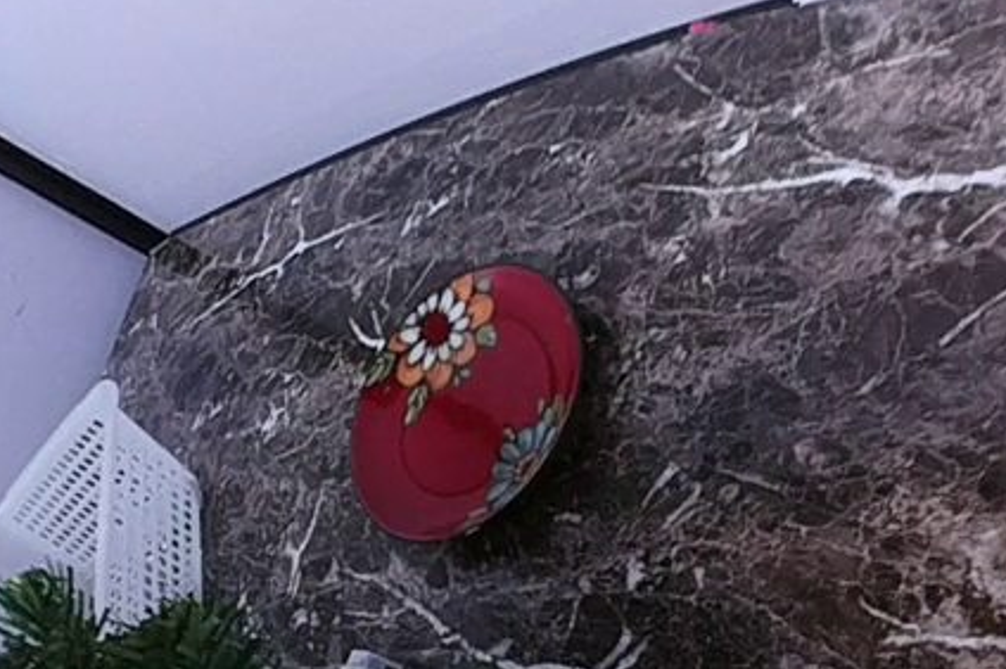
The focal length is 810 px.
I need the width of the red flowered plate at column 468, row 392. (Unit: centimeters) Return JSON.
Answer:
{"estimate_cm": 15.4}
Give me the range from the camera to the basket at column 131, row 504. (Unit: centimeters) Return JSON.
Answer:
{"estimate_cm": 49.5}
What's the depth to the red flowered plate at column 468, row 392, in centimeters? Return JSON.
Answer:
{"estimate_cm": 43.7}
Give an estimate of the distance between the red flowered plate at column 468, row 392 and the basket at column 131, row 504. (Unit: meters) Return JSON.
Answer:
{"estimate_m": 0.238}
